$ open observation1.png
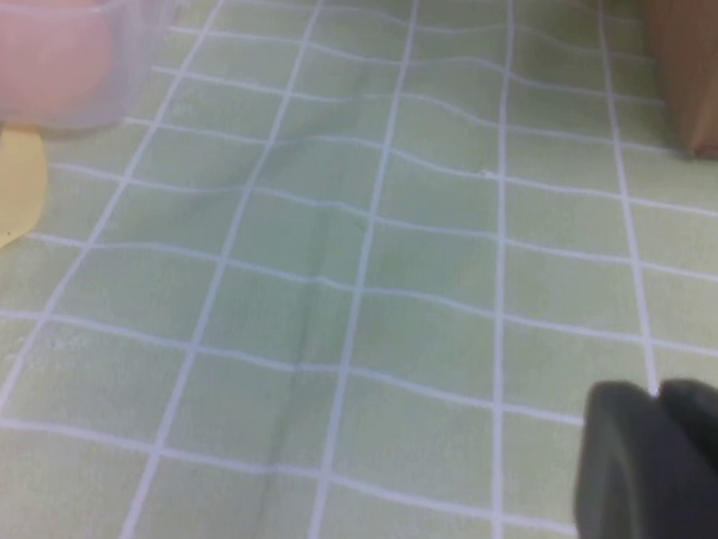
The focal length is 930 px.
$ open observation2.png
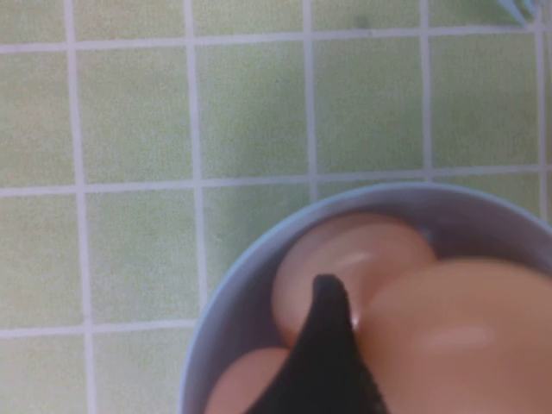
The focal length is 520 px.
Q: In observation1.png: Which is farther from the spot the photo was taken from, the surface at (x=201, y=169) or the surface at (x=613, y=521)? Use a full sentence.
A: Seen from the camera, of the surface at (x=201, y=169) and the surface at (x=613, y=521) the further one is the surface at (x=201, y=169).
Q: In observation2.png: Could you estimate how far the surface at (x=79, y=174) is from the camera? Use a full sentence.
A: Along the camera's viewing axis, the surface at (x=79, y=174) is 18.5cm out.
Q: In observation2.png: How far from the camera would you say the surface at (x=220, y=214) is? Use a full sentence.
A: The camera is separated from the surface at (x=220, y=214) by 18.6cm.
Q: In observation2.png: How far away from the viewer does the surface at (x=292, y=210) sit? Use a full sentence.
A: The camera sees the surface at (x=292, y=210) at a depth of 18.7cm.
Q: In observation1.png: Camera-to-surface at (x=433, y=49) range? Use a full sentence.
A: Measured from the camera, the surface at (x=433, y=49) is 43.7cm away.
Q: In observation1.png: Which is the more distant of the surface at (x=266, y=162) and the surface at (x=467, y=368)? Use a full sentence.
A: Between the surface at (x=266, y=162) and the surface at (x=467, y=368), the object deeper in the scene is the surface at (x=266, y=162).
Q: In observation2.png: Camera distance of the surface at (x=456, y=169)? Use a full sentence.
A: From the lens, the surface at (x=456, y=169) is about 18.7cm away.
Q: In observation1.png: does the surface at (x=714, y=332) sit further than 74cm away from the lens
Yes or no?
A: No.
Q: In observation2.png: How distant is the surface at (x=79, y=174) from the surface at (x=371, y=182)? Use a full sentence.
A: The distance separating the surface at (x=371, y=182) and the surface at (x=79, y=174) is roughly 10.4cm.
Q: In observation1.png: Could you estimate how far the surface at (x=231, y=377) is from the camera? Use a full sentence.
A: The surface at (x=231, y=377) sits 27.9cm from the camera.
